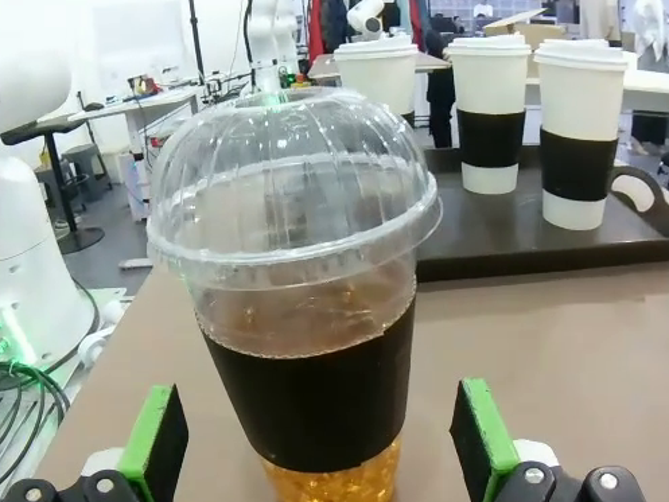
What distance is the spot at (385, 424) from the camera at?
0.163 m
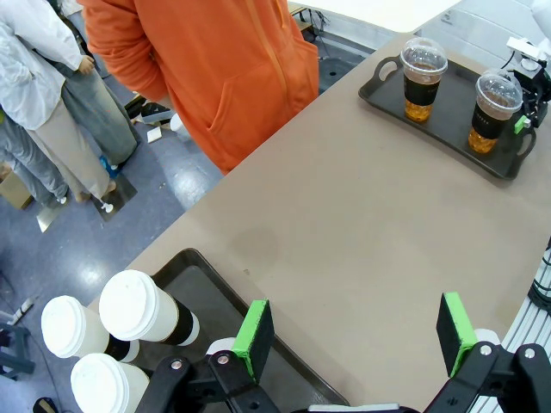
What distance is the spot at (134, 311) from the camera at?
0.336 m
